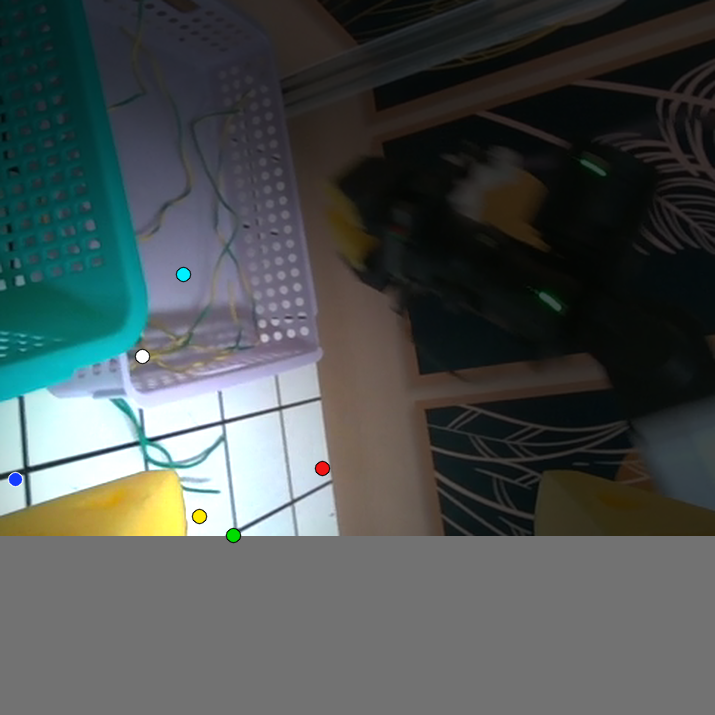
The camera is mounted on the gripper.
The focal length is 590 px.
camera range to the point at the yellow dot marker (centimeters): 48.8
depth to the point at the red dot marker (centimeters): 68.7
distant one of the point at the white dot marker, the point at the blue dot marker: point at the white dot marker
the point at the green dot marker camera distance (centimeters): 52.2
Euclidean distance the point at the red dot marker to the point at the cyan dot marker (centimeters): 30.4
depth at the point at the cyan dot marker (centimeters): 52.8
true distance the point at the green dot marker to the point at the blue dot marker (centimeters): 22.8
